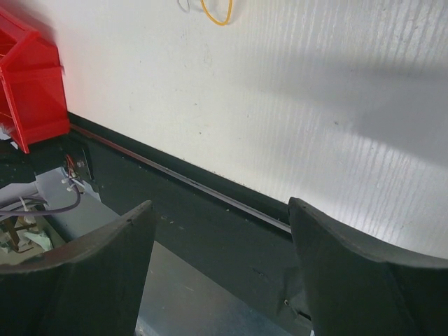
Operator: gap between jaw tips and the red plastic bin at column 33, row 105? Tell me briefly.
Robot: Estimated at 39.9 centimeters.
